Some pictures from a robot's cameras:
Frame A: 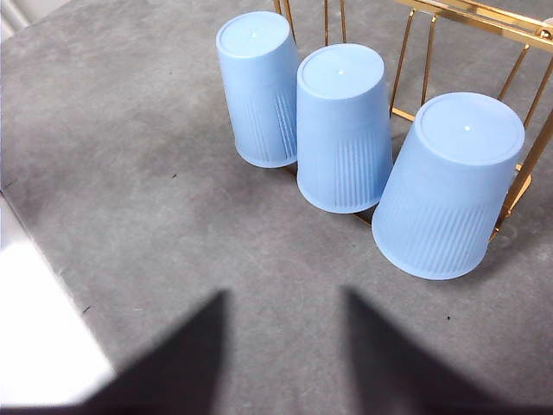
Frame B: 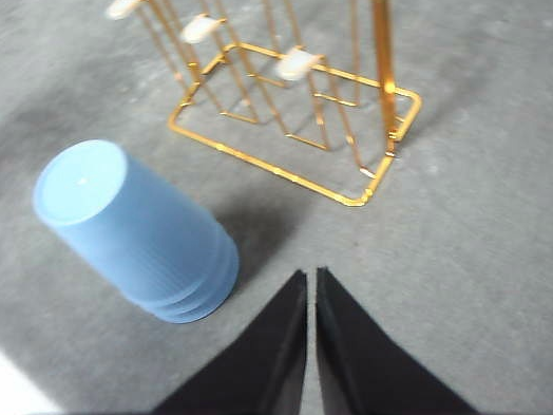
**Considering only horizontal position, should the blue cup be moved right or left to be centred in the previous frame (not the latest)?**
left

